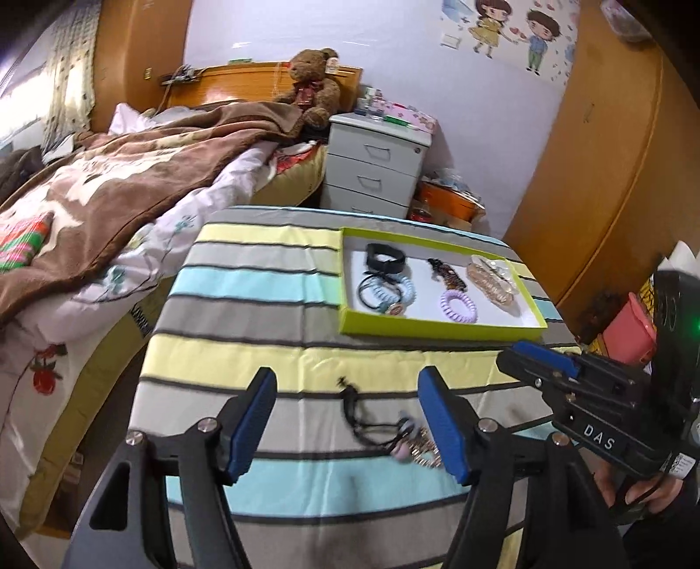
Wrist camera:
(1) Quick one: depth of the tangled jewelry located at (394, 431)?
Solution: About 8.0 inches from the camera.
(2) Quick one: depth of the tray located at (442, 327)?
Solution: About 10.4 inches from the camera.
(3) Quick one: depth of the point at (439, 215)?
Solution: About 48.7 inches from the camera.
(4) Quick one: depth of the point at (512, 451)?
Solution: About 2.5 inches from the camera.
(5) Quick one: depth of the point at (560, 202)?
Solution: About 30.9 inches from the camera.
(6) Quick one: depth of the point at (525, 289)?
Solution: About 13.4 inches from the camera.
